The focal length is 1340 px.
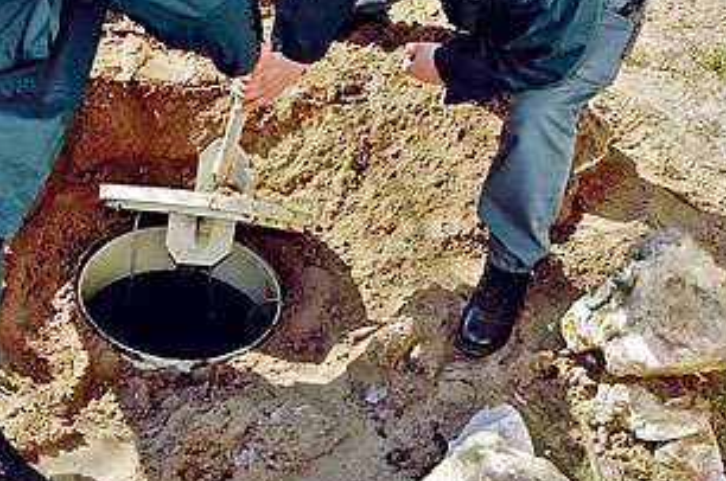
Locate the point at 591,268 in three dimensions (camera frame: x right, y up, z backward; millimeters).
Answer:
(625, -76, -3726)

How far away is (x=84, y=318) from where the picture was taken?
3.69 meters

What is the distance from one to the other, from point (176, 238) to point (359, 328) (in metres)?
0.56

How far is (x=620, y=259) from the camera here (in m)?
3.74

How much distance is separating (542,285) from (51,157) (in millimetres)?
1530

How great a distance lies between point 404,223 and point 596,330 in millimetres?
715

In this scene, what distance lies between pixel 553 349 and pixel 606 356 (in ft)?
0.57

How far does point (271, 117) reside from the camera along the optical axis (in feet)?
13.4

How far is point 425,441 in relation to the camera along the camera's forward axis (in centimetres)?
329

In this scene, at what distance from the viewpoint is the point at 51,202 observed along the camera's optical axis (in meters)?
3.92

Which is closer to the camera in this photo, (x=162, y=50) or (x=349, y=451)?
(x=349, y=451)

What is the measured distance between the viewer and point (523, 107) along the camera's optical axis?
3.30 metres

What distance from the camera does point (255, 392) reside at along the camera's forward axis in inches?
137

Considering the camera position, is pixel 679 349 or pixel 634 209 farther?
pixel 634 209

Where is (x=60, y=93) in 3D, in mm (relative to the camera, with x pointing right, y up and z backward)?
(-599, 291, -2622)

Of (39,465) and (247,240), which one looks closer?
(39,465)

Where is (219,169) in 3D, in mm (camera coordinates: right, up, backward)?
(-389, 192, -3618)

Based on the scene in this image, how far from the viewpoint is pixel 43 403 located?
341 centimetres

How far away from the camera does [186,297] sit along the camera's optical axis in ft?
13.3

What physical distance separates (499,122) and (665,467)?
3.84ft

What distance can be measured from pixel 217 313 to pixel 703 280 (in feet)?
4.71
